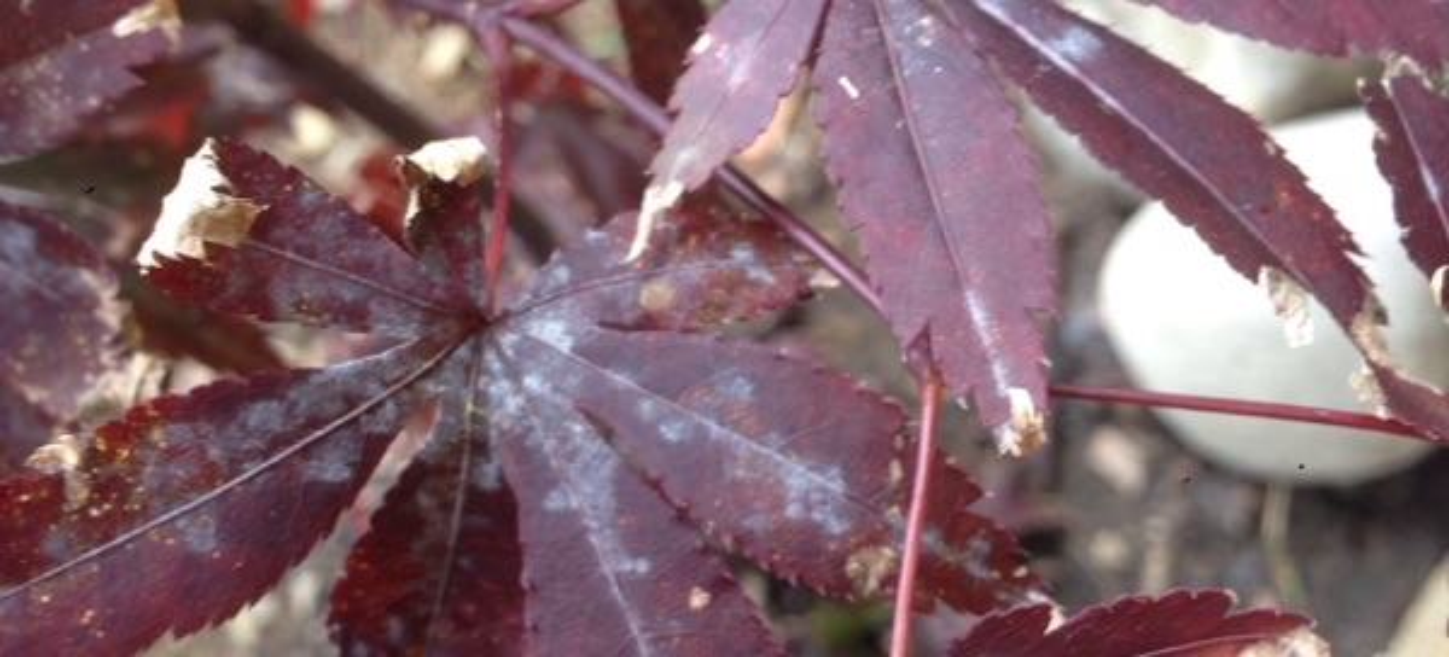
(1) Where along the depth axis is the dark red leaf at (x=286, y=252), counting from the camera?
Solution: 22.5cm
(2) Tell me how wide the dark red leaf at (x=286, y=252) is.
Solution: 1.4cm
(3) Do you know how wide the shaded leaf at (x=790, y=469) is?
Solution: 1.9cm
